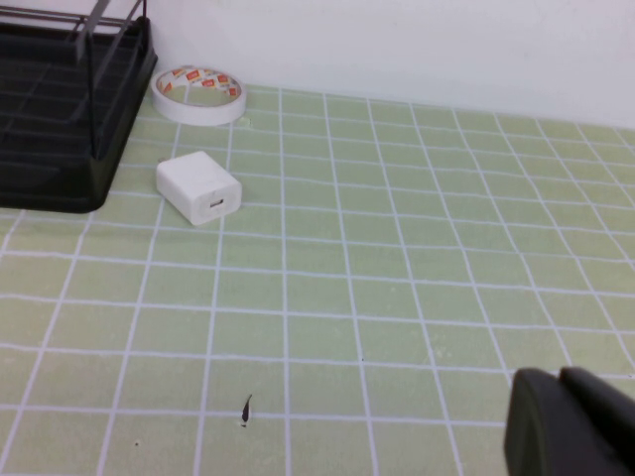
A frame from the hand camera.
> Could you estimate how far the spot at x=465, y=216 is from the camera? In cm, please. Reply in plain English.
The camera is separated from the spot at x=465, y=216 by 54.9 centimetres.
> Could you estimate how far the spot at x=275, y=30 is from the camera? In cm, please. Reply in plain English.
The camera is separated from the spot at x=275, y=30 by 66.2 centimetres.
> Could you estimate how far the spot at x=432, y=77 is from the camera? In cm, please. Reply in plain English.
The camera is separated from the spot at x=432, y=77 by 70.0 centimetres.
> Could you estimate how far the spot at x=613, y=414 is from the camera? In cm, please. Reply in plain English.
The camera is separated from the spot at x=613, y=414 by 9.6 centimetres.
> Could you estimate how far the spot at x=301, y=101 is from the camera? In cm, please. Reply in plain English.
The camera is separated from the spot at x=301, y=101 by 66.8 centimetres.
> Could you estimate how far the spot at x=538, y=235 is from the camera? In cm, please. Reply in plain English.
The camera is separated from the spot at x=538, y=235 by 54.5 centimetres.
